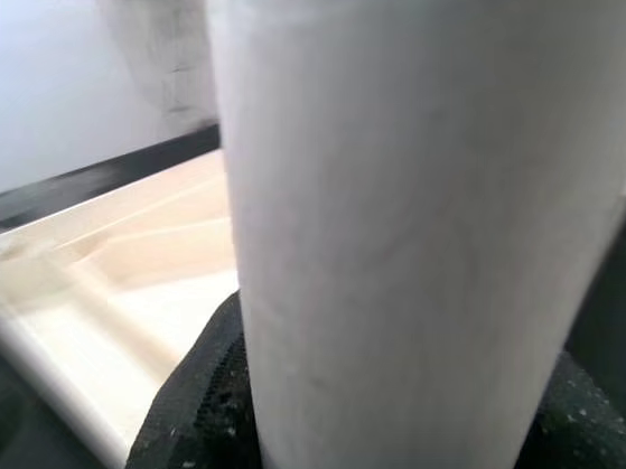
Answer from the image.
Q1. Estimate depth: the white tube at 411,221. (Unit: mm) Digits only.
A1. 44

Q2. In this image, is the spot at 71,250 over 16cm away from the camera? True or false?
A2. true

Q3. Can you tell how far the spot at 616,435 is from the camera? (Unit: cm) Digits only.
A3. 6

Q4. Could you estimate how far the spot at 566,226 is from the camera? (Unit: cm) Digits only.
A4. 5

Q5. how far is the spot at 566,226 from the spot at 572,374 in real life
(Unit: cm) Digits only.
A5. 3

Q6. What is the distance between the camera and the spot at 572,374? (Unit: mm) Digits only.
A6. 63

